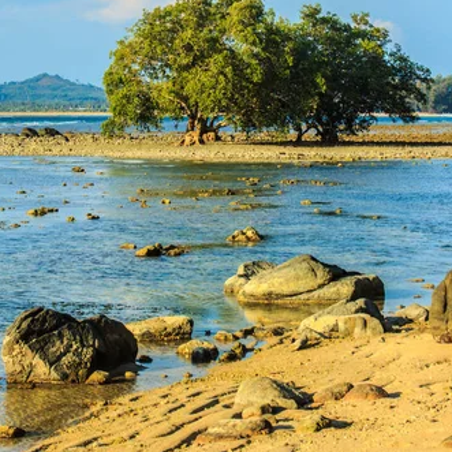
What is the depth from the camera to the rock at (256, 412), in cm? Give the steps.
Edges: (241, 413), (272, 409)
Actual size parallel to the image plane ≈ 29.0 cm
Apparent size = √((272 - 241)² + (413 - 409)²) = 31 px
Focal length ≈ 1030 px
Depth = focal length · actual size / apparent size = 1030 · 29.0 / 31 = 963.5 cm
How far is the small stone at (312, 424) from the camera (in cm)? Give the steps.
Edges: (296, 427), (331, 420)
Actual size parallel to the image plane ≈ 29.9 cm
Apparent size = √((331 - 296)² + (427 - 420)²) = 36 px
Depth = focal length · actual size / apparent size = 1030 · 29.9 / 36 = 855.5 cm
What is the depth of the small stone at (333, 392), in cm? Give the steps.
Edges: (312, 399), (353, 387)
Actual size parallel to the image plane ≈ 40.4 cm
Apparent size = √((353 - 312)² + (399 - 387)²) = 43 px
Depth = focal length · actual size / apparent size = 1030 · 40.4 / 43 = 967.7 cm
